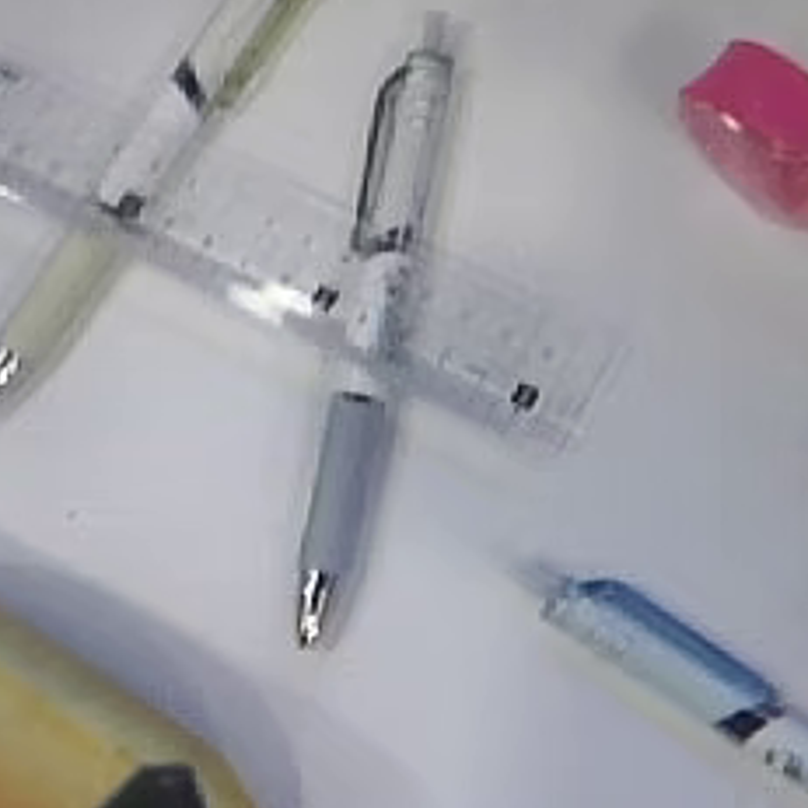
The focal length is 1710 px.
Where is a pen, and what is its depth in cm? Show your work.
Pixel: (417, 92)
Edge pixels: (323, 638), (427, 17)
Span in the image = sqrt((427 - 323)**2 + (638 - 17)**2) = 630 px
True span ~ 14.6 cm
Distance from the camera = focal length * true span / span in the image = 1710 * 14.6 / 630 = 39.6 cm
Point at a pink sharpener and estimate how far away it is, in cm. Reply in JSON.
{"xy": [760, 113], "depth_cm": 35.1}
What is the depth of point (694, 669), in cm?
34.9
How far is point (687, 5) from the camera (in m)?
0.396
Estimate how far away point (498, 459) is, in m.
0.372
